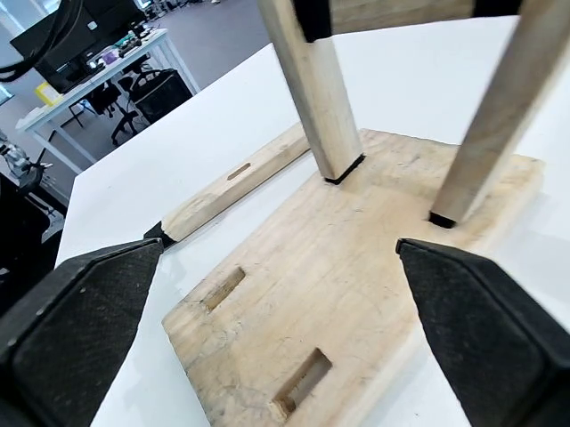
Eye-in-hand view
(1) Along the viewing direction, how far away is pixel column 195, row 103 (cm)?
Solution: Approximately 54.7 centimetres
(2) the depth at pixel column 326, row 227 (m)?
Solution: Approximately 0.181 metres
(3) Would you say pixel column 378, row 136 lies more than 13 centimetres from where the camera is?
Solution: Yes
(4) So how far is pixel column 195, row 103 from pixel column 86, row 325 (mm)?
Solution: Approximately 573 millimetres
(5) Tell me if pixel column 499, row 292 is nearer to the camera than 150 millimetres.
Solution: Yes
